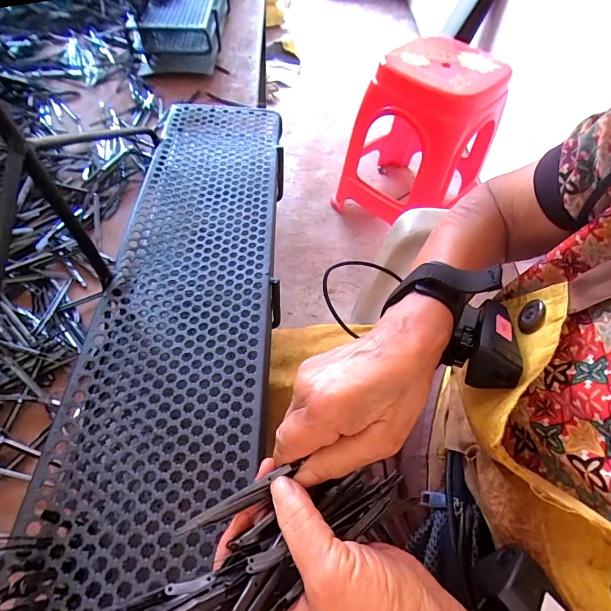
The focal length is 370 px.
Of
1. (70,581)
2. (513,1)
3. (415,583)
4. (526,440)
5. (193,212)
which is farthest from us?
(513,1)

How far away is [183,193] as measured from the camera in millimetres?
408

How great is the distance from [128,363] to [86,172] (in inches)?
14.90

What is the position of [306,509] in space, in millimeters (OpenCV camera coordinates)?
(1, 104, 189)

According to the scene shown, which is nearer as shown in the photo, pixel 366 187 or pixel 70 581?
pixel 70 581

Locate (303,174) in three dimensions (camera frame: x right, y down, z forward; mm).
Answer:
(-9, -489, 1384)

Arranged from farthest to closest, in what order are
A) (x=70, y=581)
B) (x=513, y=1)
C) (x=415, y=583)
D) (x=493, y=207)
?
(x=513, y=1) → (x=493, y=207) → (x=70, y=581) → (x=415, y=583)

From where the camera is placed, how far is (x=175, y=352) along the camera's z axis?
0.30m

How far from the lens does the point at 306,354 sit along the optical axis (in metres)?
0.44

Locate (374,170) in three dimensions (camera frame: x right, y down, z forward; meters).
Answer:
(0.264, -0.515, 1.418)

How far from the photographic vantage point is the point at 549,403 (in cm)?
23.8

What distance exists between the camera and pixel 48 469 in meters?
0.24

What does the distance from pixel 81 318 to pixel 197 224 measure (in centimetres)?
16.3

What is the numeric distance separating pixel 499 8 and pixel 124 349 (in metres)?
1.52

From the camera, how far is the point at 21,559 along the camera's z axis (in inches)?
8.37

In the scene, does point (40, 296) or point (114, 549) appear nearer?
point (114, 549)

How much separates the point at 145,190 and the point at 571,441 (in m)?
0.42

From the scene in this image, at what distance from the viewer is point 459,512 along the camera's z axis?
27.1 cm

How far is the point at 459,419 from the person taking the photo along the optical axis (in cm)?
30.8

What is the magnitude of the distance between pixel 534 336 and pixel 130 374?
292 millimetres

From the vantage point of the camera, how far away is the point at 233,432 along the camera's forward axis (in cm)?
26.1

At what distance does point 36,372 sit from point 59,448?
14.4 cm

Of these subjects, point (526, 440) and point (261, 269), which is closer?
point (526, 440)
